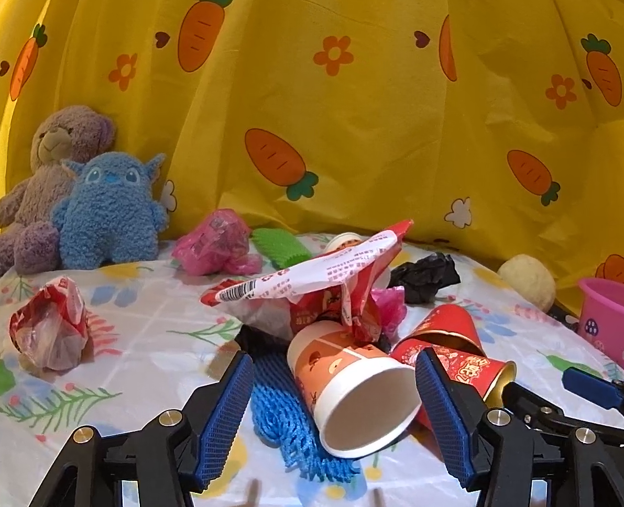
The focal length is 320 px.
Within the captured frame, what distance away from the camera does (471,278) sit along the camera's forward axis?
485 millimetres

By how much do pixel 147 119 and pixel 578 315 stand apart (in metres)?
1.008

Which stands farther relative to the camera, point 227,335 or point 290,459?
point 227,335

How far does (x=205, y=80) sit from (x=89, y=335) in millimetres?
394

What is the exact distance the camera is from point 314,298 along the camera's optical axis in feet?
0.735

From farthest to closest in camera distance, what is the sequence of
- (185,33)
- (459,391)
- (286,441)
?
(185,33)
(286,441)
(459,391)

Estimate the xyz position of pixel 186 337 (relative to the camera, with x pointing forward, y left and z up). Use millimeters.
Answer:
(294, 126, -81)

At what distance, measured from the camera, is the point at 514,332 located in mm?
343

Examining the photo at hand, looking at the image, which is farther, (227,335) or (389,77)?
(389,77)

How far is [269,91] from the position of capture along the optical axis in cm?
53.3

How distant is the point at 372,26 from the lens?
445 mm

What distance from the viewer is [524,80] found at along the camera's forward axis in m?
0.511

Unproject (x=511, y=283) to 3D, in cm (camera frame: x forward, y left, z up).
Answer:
(53.6, -38.9, -5.3)

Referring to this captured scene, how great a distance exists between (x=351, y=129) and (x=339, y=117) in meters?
0.032

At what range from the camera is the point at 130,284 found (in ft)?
1.227

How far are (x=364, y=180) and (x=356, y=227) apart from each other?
9.5 cm

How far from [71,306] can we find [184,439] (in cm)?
22.5

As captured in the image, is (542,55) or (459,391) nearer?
(459,391)

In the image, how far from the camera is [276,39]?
49.6cm

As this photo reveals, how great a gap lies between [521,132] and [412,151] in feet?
1.025

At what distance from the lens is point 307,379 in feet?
0.613

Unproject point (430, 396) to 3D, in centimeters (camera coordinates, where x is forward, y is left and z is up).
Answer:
(9.3, -3.9, -4.7)

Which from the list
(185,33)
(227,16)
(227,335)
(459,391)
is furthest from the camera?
(185,33)
